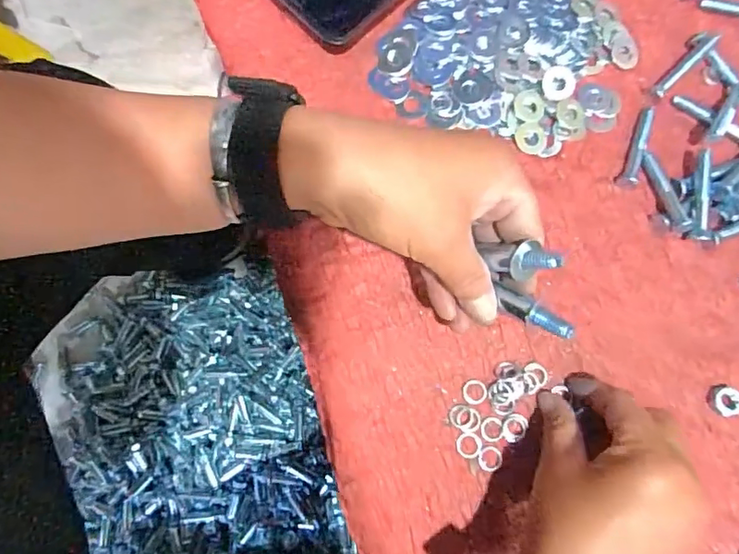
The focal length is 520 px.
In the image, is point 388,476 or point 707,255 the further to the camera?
point 707,255

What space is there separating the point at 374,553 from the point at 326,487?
1.213 feet

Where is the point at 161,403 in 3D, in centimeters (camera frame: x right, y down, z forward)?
(-26.6, 16.1, 65.7)

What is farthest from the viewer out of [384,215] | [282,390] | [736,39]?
[282,390]

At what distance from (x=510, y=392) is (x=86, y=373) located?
0.618 m

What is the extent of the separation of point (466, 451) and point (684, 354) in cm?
14.9

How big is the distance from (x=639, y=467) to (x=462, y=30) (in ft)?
0.922

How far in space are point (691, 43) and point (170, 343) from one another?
0.652 meters

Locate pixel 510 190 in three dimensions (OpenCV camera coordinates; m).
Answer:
(0.064, -0.039, 0.241)

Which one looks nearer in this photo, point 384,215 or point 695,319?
point 384,215

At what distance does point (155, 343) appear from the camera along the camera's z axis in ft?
2.370

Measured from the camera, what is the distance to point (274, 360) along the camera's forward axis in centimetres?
67.5

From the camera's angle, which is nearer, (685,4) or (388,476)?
(388,476)

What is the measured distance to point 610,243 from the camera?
33.8cm

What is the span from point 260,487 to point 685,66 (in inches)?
23.78

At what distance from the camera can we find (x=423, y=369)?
31.4 centimetres

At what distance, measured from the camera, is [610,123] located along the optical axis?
354mm

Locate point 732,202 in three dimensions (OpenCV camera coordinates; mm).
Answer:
(225, -46, 335)

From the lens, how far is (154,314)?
0.739 m

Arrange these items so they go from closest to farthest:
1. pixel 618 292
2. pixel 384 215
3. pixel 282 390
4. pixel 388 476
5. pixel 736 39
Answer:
pixel 384 215
pixel 388 476
pixel 618 292
pixel 736 39
pixel 282 390

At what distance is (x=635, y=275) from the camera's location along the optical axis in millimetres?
335

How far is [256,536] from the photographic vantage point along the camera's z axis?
645 mm

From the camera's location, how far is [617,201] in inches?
13.49
